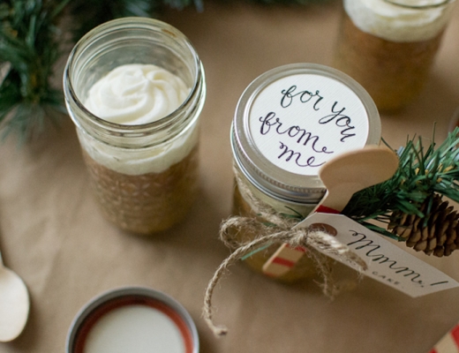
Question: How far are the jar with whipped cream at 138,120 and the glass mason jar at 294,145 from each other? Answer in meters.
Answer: Roughly 0.092 meters

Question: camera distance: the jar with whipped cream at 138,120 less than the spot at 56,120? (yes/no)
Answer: Yes

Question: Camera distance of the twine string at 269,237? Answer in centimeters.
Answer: Roughly 36.8 centimeters

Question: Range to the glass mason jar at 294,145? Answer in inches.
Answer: Roughly 14.3 inches

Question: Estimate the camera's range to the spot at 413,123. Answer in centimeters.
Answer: Roughly 51.3 centimeters

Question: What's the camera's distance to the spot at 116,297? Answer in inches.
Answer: Roughly 16.4 inches

